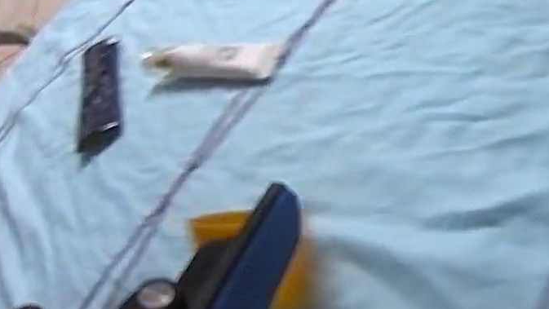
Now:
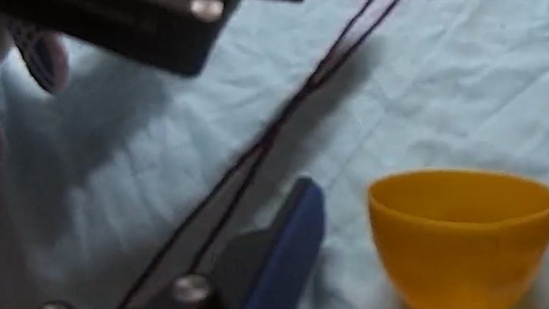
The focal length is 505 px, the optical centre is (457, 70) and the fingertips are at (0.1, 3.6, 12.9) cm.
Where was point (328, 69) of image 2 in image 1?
[203, 155]
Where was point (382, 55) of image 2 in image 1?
[237, 141]
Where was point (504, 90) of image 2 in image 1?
[312, 154]
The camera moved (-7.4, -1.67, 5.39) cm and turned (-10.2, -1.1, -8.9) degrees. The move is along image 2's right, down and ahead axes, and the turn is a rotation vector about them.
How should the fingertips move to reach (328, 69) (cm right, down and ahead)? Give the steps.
Match in image 1: (203, 155)
Lens distortion: too large to triangulate
Depth by eye ≈ 16.2 cm
Right of the camera ≈ -4.3 cm
Down from the camera ≈ 0.0 cm
Offset = (right, down, depth) - fingertips = (-4.3, 0.0, 16.2) - (0.1, 3.6, 12.9) = (-4.4, -3.6, 3.3) cm
Between the fingers? no
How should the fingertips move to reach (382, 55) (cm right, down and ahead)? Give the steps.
Match in image 1: (237, 141)
Lens distortion: too large to triangulate
Depth by eye ≈ 16.4 cm
Right of the camera = (x - centre x) × depth / focal length = (382 - 457) × 16.4 / 505 = -2.4 cm
Down from the camera = (y - centre y) × depth / focal length = (55 - 70) × 16.4 / 505 = -0.5 cm
Offset = (right, down, depth) - fingertips = (-2.4, -0.5, 16.4) - (0.1, 3.6, 12.9) = (-2.5, -4.1, 3.5) cm
Between the fingers? no
